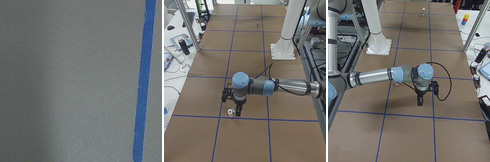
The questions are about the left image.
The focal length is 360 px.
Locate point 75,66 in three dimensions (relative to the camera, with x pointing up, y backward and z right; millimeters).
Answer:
(15, -367, -5)

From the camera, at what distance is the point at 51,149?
38.1cm

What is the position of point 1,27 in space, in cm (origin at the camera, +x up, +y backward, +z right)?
(5.3, -36.0, -8.0)

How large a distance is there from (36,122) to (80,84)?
5.9 centimetres

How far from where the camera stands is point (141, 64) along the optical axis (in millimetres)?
367

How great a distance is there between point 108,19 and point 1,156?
0.579 feet

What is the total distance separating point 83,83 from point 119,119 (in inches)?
2.03

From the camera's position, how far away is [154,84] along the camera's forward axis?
0.371 metres

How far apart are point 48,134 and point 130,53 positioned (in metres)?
0.117

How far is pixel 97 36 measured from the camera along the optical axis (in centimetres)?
36.2

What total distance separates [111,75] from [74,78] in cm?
3.7

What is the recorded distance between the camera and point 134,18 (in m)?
0.359

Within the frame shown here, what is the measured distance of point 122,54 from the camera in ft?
1.199

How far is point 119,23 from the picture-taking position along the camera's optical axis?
36.0 cm

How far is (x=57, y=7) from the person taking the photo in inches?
14.06

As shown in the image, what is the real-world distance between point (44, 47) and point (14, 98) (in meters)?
0.060

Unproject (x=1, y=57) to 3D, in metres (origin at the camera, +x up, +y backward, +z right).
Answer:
(0.024, -0.365, -0.080)

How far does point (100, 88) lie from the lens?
37.1 cm
